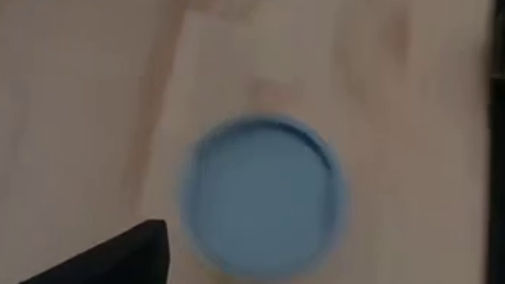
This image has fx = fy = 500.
(1) Relative to the blue-grey lid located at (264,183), is the gripper on the right or the left in this photo?
Solution: right
(2) In comparison with the blue-grey lid, is the board located at (140,10) positioned left or right in the photo?
Solution: left
